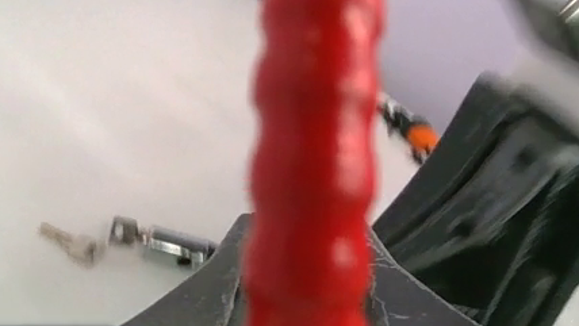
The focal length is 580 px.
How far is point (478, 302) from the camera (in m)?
0.226
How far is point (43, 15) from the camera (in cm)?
57.8
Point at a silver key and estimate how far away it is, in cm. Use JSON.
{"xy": [81, 245], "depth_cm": 36.6}
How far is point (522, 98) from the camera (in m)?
0.220
